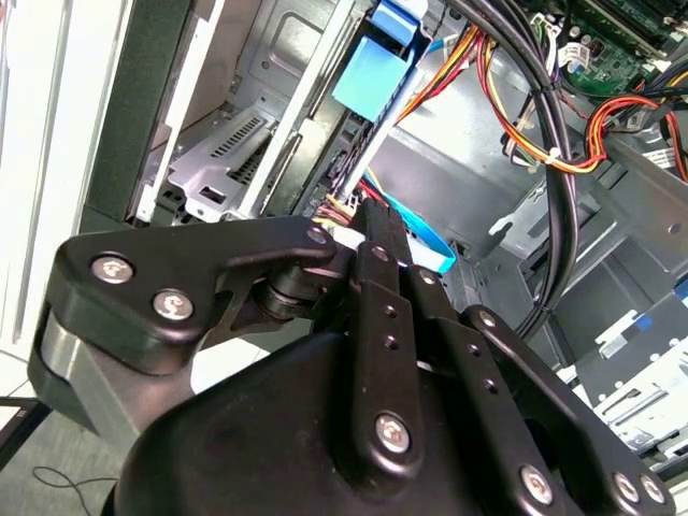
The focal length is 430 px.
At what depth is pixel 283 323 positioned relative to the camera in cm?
11.2

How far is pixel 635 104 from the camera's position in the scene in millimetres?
265

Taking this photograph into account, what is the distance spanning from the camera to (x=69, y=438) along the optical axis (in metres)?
2.096

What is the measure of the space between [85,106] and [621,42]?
399mm

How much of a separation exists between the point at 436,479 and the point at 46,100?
41.9 centimetres

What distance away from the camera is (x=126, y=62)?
0.512 feet

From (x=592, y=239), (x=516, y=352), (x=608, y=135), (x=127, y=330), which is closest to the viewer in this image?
(x=127, y=330)

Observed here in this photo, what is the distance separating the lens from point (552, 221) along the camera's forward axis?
240 millimetres

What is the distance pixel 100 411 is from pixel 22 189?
432 mm

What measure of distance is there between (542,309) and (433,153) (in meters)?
0.153

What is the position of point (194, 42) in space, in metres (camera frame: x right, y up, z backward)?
(-0.055, 0.079, -0.157)

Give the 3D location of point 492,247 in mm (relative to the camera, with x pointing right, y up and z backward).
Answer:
(132, 7, -374)

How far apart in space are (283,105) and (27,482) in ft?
9.794

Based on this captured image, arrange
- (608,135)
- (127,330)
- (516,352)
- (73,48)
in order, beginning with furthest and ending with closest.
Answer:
(73,48) > (608,135) > (516,352) > (127,330)

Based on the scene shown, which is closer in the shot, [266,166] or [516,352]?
[516,352]

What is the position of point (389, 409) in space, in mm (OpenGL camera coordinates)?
(7, -24, -68)

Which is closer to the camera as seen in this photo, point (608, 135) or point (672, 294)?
point (672, 294)

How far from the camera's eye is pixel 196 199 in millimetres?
204

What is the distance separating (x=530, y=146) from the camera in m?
0.229

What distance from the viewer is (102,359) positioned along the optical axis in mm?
69

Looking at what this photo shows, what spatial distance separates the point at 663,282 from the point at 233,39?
301mm

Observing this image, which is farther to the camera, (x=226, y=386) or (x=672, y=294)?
(x=672, y=294)

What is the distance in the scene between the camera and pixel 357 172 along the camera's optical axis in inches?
7.71
